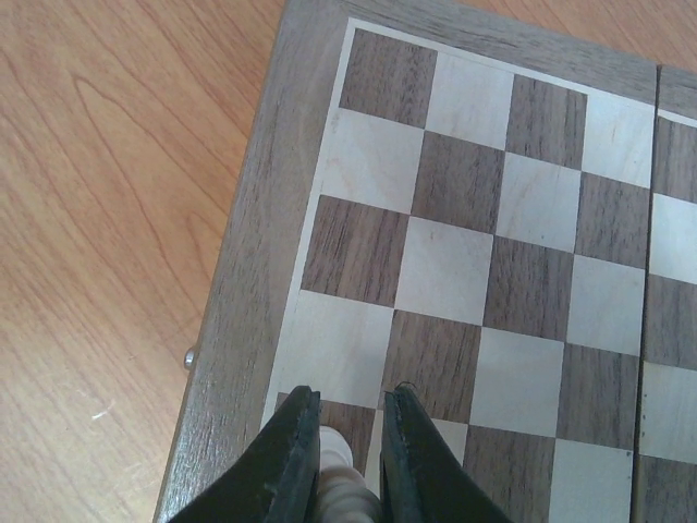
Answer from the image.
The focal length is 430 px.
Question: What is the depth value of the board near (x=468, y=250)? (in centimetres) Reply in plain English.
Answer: The depth of the board near (x=468, y=250) is 14.1 centimetres.

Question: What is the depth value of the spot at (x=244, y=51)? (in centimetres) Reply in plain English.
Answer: The depth of the spot at (x=244, y=51) is 16.5 centimetres.

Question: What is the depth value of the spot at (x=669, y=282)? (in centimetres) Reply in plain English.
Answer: The depth of the spot at (x=669, y=282) is 15.1 centimetres.

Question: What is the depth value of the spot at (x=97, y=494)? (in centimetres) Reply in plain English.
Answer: The depth of the spot at (x=97, y=494) is 13.4 centimetres.

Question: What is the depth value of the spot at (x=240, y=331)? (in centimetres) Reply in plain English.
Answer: The depth of the spot at (x=240, y=331) is 12.6 centimetres.

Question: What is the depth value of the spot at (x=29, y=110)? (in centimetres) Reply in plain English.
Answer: The depth of the spot at (x=29, y=110) is 14.8 centimetres.

